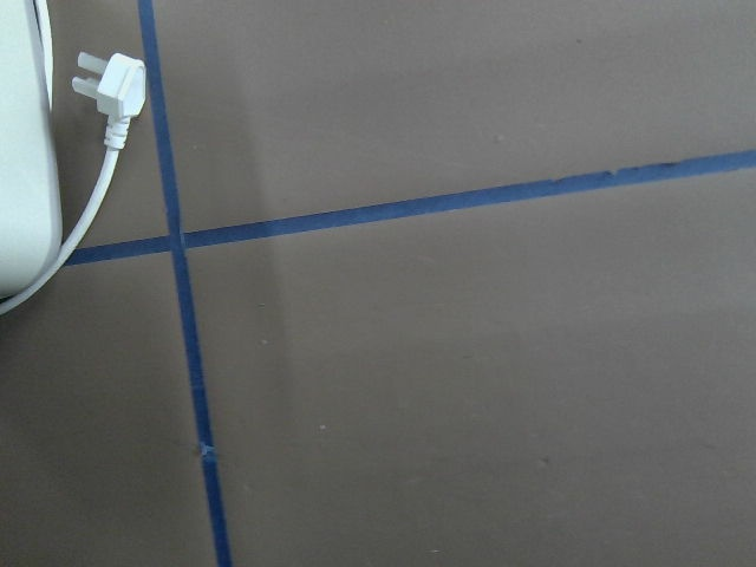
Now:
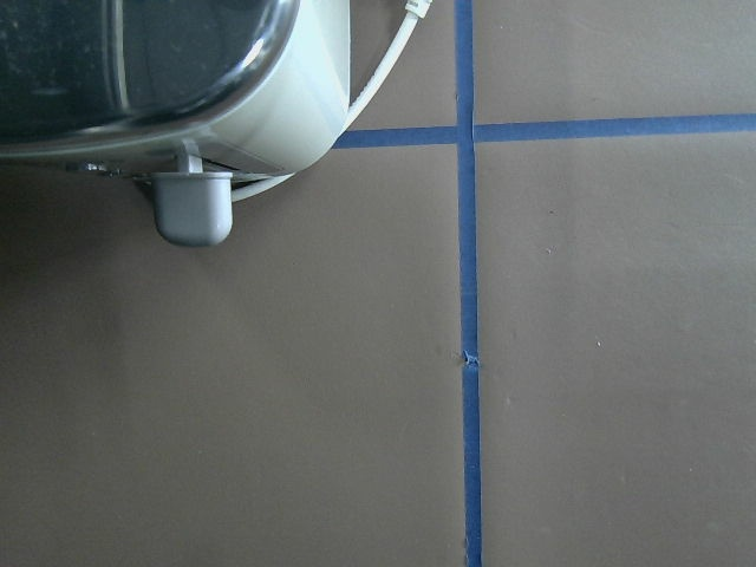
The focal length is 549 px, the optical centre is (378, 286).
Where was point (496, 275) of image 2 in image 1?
[220, 369]
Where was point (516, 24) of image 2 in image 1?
[209, 142]
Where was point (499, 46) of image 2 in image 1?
[196, 163]
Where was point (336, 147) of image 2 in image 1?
[69, 264]
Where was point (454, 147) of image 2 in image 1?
[168, 254]
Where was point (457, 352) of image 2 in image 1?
[195, 444]
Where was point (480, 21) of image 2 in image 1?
[177, 143]
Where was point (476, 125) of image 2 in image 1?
[185, 234]
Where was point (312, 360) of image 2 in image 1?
[70, 459]
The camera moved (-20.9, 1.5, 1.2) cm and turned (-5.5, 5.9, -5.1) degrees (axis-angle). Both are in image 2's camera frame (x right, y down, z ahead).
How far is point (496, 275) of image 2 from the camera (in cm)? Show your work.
In image 1: (220, 369)
Lens distortion: small
With the camera's turn undone = (220, 369) rotated by (5.5, -5.9, 5.1) degrees = (154, 300)
Shift in x = 154 - 496 = -342 px
Pixels from centre = 154 - 378 = -224 px
Depth = (focal length × move right - pixels from centre × move ahead) / shift = (549 × (-20.9) - (-224) × 1.2) / (-342) = (-11474.1 - (-268.8)) / (-342) = -11205.3 / (-342) = 32.8 cm
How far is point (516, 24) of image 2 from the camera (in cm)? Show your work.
In image 1: (209, 142)
Lens distortion: small
With the camera's turn undone = (209, 142) rotated by (5.5, -5.9, 5.1) degrees = (155, 59)
Shift in x = 155 - 516 = -361 px
Pixels from centre = 155 - 378 = -223 px
Depth = (focal length × move right - pixels from centre × move ahead) / shift = (549 × (-20.9) - (-223) × 1.2) / (-361) = (-11474.1 - (-267.6)) / (-361) = -11206.5 / (-361) = 31.0 cm
